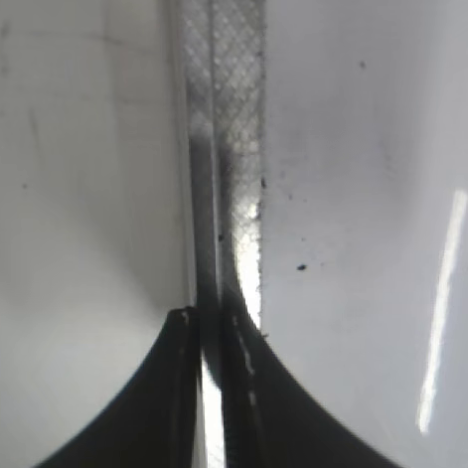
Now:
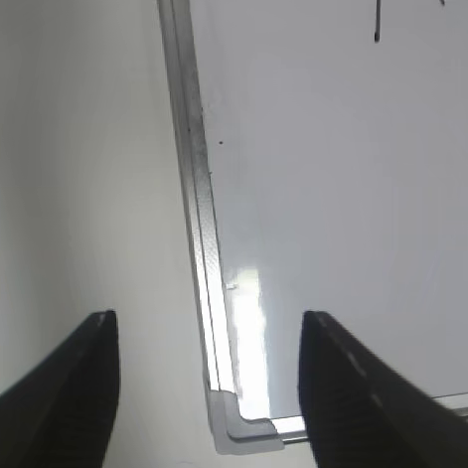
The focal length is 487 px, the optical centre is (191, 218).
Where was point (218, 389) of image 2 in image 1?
out of view
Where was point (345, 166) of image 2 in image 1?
out of view
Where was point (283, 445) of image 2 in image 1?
out of view
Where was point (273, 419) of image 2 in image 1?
out of view
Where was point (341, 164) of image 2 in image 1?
out of view
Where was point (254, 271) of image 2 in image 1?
out of view
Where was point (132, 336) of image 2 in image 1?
out of view
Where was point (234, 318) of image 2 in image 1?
out of view
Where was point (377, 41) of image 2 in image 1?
out of view
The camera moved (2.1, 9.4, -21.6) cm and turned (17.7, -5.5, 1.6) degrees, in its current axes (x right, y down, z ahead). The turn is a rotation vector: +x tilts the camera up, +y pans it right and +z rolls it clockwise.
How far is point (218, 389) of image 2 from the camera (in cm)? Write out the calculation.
Match in image 1: out of view, so can't triangulate
Estimated depth ≈ 34.1 cm
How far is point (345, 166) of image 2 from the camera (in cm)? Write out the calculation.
Match in image 1: out of view, so can't triangulate
Estimated depth ≈ 33.5 cm
